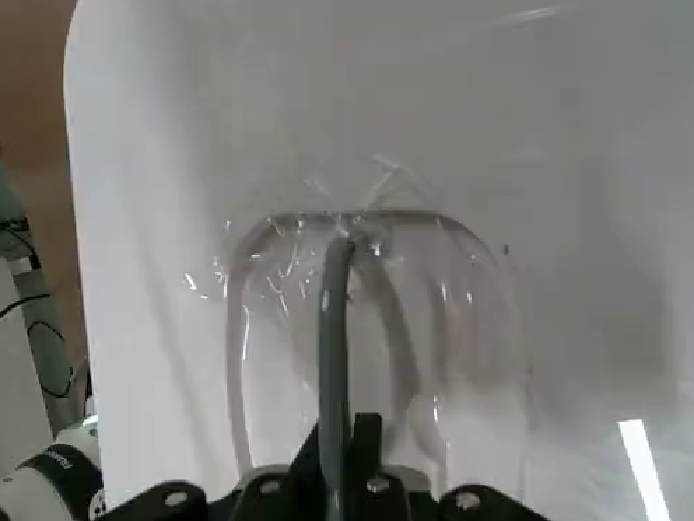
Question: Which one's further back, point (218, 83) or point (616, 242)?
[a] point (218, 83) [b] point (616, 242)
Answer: [a]

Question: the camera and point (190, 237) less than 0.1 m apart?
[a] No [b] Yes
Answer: [a]

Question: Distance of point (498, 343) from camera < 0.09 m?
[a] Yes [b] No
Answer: [b]

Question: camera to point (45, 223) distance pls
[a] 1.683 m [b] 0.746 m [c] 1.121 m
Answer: [b]

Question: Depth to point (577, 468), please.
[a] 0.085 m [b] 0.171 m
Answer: [b]

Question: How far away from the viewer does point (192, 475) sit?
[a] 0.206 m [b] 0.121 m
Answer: [a]

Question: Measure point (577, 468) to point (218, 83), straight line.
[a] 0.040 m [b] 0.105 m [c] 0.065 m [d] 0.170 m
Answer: [d]

